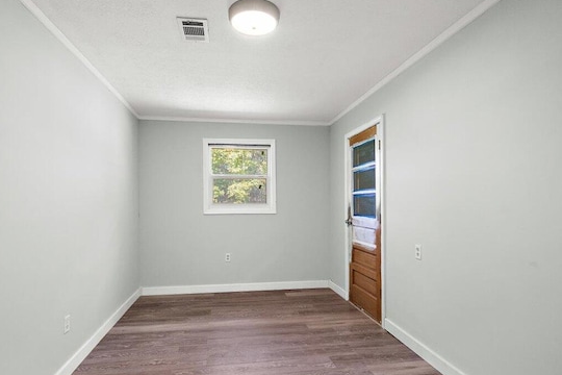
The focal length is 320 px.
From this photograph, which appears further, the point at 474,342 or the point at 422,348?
the point at 422,348

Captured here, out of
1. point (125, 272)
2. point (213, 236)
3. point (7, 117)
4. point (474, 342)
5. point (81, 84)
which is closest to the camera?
point (7, 117)

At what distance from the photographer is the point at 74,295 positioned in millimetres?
2383

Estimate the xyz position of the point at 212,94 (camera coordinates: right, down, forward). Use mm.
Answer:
(-772, -1044, 3547)

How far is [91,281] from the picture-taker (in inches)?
107

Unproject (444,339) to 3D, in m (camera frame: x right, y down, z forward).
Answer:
(1.21, 1.13, 2.43)

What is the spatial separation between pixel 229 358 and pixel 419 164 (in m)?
2.28

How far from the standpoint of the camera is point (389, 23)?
2.23 meters

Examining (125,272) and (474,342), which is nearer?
(474,342)

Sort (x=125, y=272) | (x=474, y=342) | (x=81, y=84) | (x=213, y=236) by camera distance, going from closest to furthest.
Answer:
1. (x=474, y=342)
2. (x=81, y=84)
3. (x=125, y=272)
4. (x=213, y=236)

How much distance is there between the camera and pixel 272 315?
3.64 m

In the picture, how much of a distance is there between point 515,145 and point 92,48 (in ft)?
9.83

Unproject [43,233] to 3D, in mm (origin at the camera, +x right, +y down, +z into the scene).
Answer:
(-1514, 295, 1946)

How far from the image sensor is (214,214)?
4582 millimetres

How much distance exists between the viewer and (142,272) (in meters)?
4.37

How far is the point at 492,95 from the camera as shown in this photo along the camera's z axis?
2027 mm

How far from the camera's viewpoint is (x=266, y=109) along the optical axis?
4196mm

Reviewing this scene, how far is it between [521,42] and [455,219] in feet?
3.73

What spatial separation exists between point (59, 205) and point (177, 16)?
153 centimetres

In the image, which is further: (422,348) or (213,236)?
(213,236)

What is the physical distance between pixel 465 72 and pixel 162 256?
4.05 metres

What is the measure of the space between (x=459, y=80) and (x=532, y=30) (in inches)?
20.9

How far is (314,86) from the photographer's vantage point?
3401 millimetres
